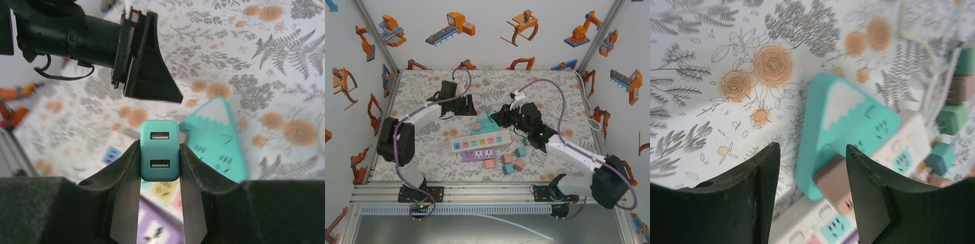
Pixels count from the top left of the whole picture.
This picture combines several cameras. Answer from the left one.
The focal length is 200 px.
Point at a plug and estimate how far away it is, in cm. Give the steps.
Pixel: (159, 152)
Opposite edges: (159, 120), (160, 181)
Size in pixels = √((160 - 159)² + (181 - 120)²) = 61 px
Physical size ≈ 3.8 cm
Distance from the camera = focal length × physical size / size in pixels = 200 × 3.8 / 61 = 12.5 cm
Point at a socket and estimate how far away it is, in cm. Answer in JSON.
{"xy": [216, 137], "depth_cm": 30.1}
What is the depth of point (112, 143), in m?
0.391
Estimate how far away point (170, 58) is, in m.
0.459
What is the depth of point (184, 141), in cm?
30.9
